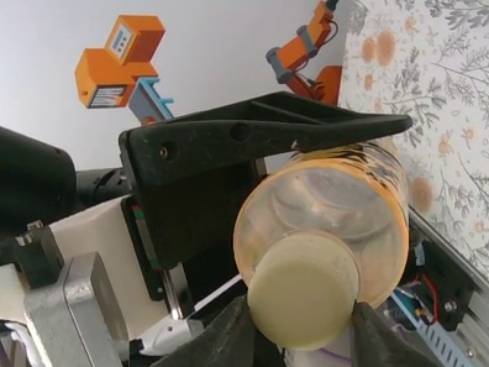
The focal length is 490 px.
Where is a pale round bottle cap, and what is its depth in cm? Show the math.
Pixel: (303, 295)
Endpoints: (285, 347), (321, 232)
Apparent size = sqrt((321 - 285)**2 + (347 - 232)**2) = 121 px
Actual size ~ 3.6 cm
Depth = focal length * actual size / apparent size = 490 * 3.6 / 121 = 14.6 cm
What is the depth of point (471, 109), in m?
0.456
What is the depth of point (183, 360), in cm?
9.3
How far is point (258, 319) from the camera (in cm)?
14.0
